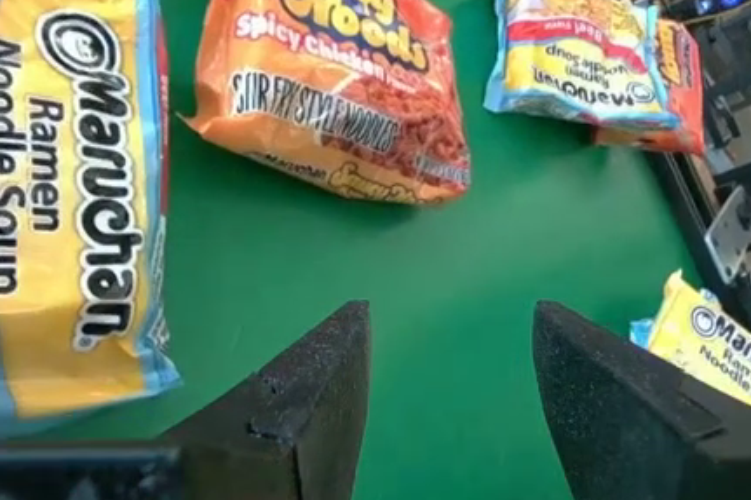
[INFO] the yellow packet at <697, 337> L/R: right
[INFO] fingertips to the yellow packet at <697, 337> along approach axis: 8.2 inches
